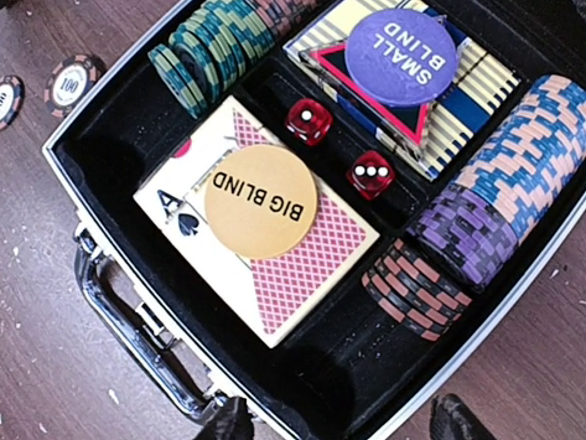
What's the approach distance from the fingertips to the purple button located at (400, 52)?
112 millimeters.
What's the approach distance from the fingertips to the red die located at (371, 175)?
101 millimeters.
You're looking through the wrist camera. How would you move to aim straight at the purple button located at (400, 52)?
Right by 24 millimeters / up by 73 millimeters.
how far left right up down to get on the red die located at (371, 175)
Right by 12 millimeters / up by 23 millimeters.
